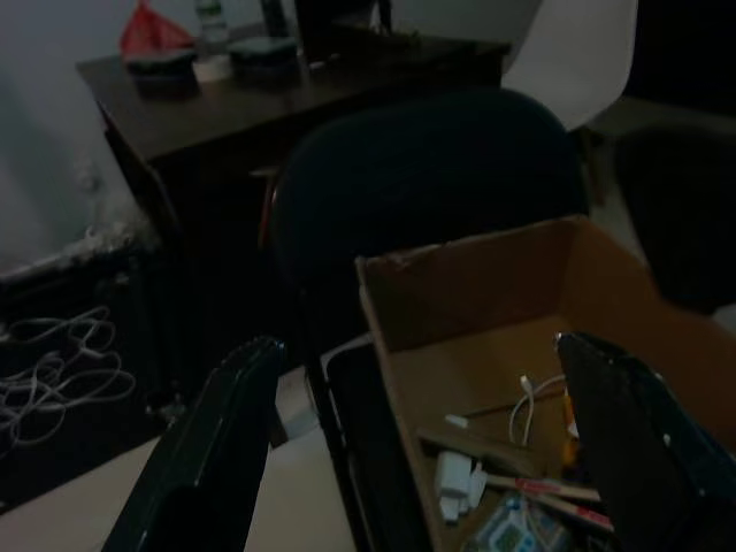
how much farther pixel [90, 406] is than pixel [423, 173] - 0.531 m
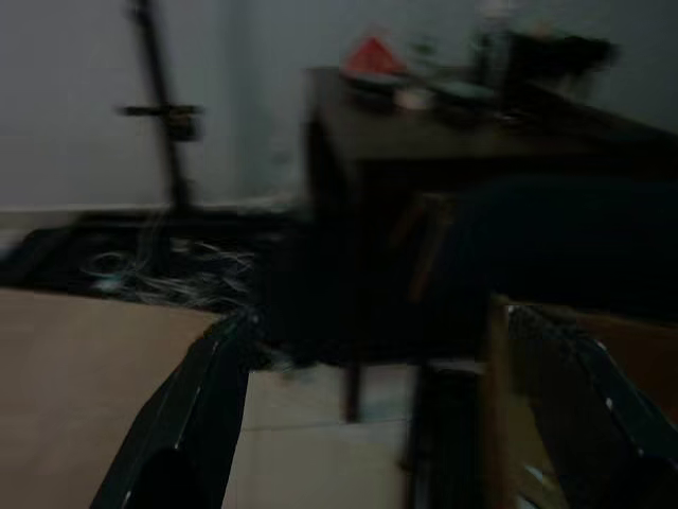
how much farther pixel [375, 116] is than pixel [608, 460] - 0.839 m
